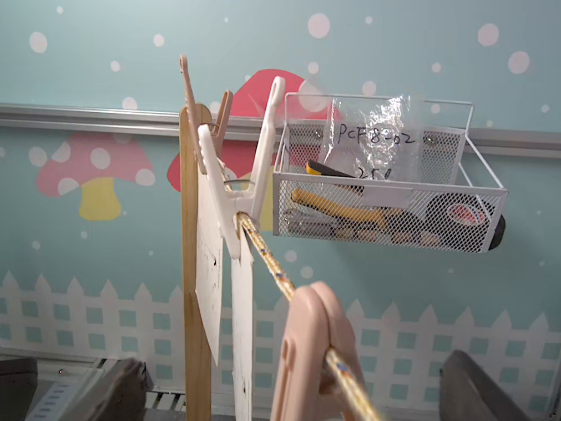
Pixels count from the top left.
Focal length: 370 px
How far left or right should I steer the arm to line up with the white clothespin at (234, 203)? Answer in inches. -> Looks like 1.0 inches to the left.
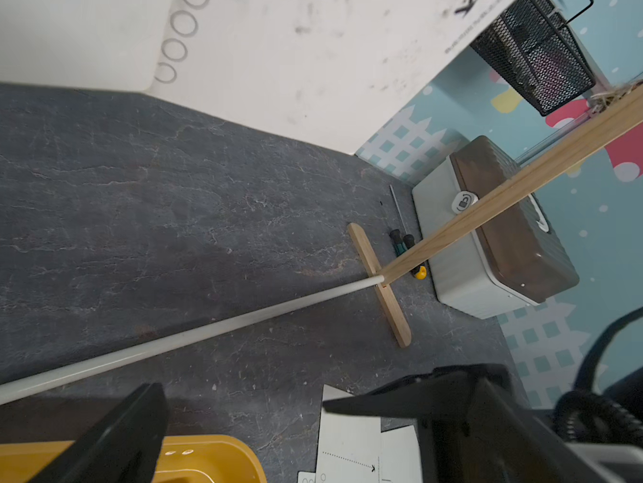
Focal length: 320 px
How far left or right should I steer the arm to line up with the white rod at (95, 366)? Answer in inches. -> Looks like 7.7 inches to the left.
